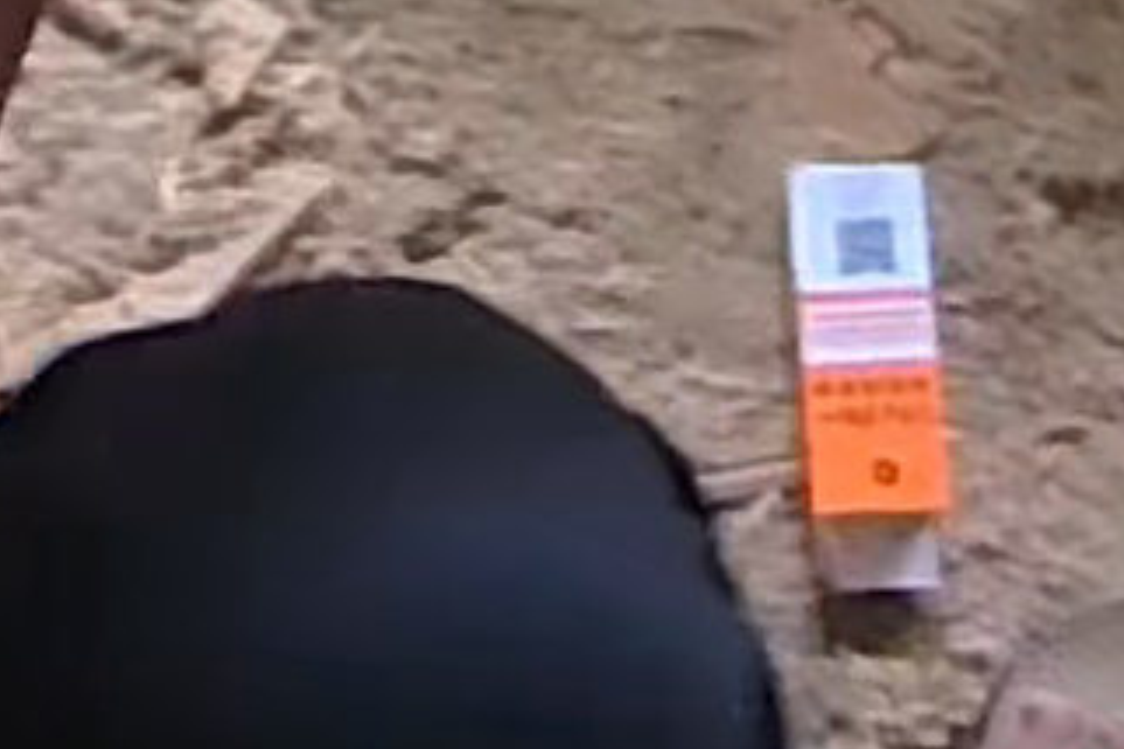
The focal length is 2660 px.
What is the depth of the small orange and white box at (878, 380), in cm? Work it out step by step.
Edge pixels: (854, 165), (884, 599)
Physical size ≈ 12.5 cm
Apparent size = √((884 − 854)² + (599 − 165)²) = 435 px
Distance from the camera = focal length × physical size / apparent size = 2660 × 12.5 / 435 = 76.4 cm
